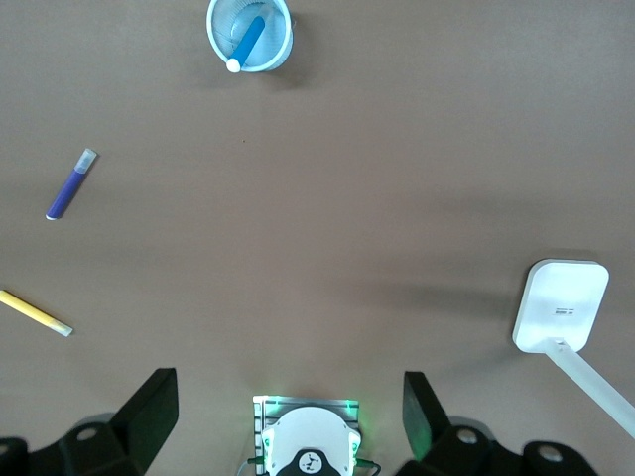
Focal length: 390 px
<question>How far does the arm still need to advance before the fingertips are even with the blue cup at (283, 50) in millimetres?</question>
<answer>282 millimeters.</answer>
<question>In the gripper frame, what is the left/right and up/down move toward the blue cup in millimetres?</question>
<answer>27 millimeters left, then 236 millimeters up.</answer>
